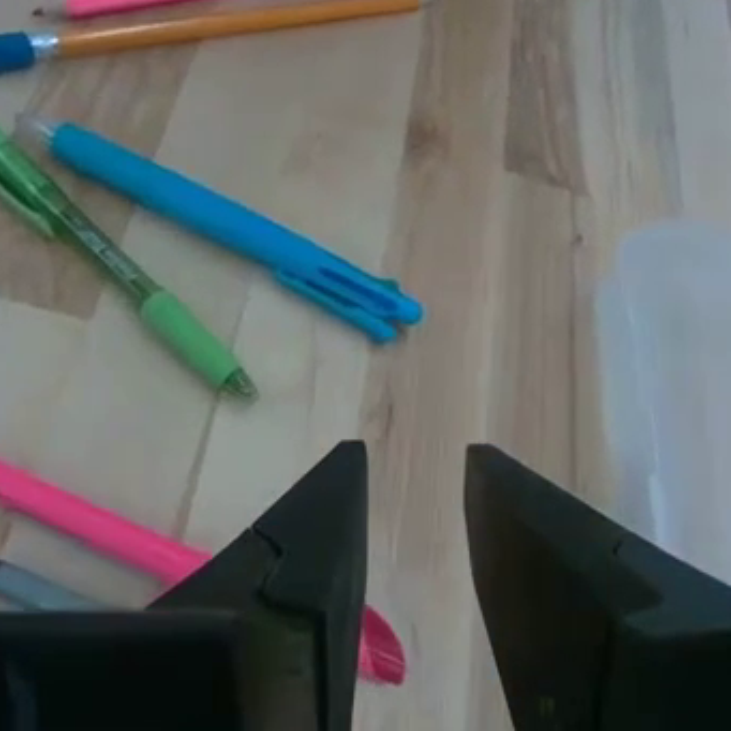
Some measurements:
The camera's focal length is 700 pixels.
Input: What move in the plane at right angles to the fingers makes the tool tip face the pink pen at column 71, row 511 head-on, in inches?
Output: 3.3 inches to the left and 1.8 inches down
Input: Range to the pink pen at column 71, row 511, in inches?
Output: 7.1 inches
